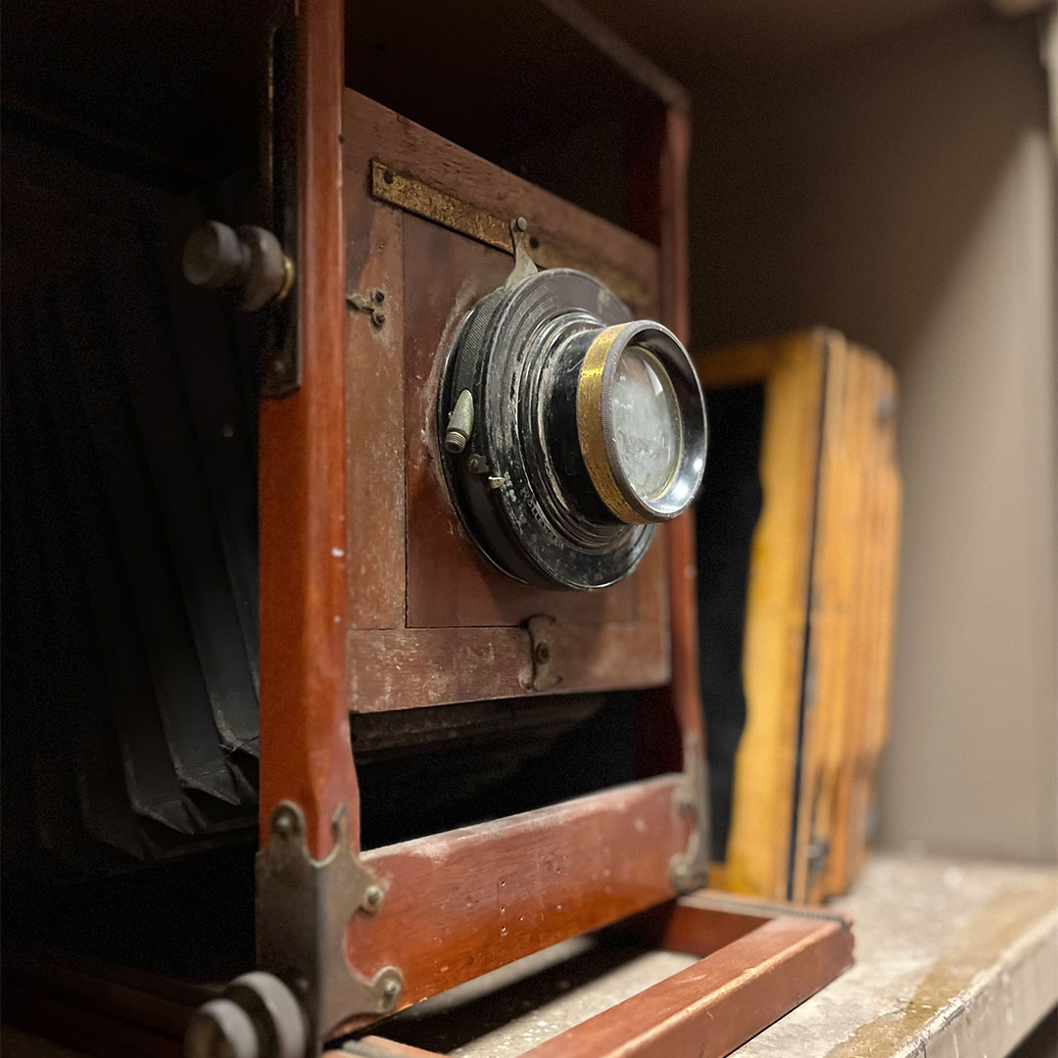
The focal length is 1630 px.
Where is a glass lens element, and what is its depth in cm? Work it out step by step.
Position in the image: (646, 422)
Edge pixels: (637, 345), (653, 499)
Size in pixels = sqrt((653 - 637)**2 + (499 - 345)**2) = 155 px
True size ~ 4.6 cm
Depth = focal length * true size / size in pixels = 1630 * 4.6 / 155 = 48.4 cm
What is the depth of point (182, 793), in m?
0.472
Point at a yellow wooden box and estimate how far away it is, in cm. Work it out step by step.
Position in the image: (802, 607)
Edge pixels: (793, 895), (806, 332)
Size in pixels = sqrt((806 - 793)**2 + (895 - 332)**2) = 563 px
True size ~ 21.8 cm
Depth = focal length * true size / size in pixels = 1630 * 21.8 / 563 = 63.1 cm
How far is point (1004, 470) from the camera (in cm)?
70.9
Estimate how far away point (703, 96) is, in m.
0.737
